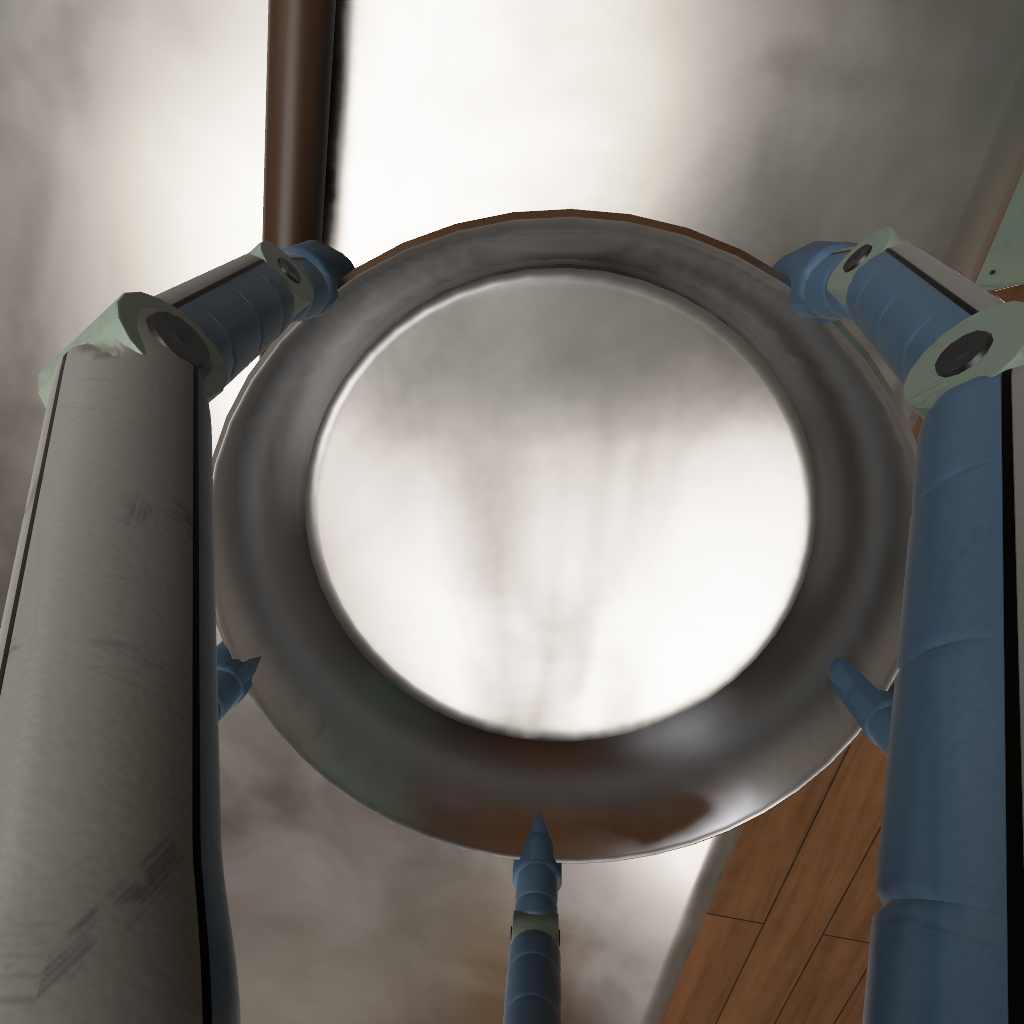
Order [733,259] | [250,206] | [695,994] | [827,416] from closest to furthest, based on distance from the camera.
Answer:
[733,259] < [827,416] < [250,206] < [695,994]

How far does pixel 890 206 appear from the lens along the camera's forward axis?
17.0cm

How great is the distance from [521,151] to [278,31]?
0.065 metres

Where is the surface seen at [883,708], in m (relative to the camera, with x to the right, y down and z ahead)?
(0.093, 0.049, 0.156)

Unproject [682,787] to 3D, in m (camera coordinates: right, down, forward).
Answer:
(0.053, 0.086, 0.195)

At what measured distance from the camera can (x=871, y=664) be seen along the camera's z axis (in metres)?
0.163

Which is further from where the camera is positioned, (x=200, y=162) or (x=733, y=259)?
(x=200, y=162)

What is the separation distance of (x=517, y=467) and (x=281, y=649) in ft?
0.292

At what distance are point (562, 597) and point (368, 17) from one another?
6.74 inches

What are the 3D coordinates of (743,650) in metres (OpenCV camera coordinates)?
(0.077, 0.046, 0.207)

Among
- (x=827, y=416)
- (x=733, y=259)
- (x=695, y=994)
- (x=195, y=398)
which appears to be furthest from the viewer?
(x=695, y=994)

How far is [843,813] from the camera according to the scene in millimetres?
1323

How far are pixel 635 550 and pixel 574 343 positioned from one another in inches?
2.64

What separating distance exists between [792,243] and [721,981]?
1.903m

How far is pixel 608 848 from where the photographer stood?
0.188 m

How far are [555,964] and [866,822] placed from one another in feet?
4.886

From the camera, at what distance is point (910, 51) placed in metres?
0.157

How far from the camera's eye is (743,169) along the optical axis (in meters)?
0.169

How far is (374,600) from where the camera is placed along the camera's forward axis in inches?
8.29

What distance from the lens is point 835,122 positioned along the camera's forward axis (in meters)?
0.164

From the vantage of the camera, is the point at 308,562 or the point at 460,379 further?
the point at 308,562

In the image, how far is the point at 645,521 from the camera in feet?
0.635

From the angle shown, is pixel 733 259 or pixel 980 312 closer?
pixel 980 312
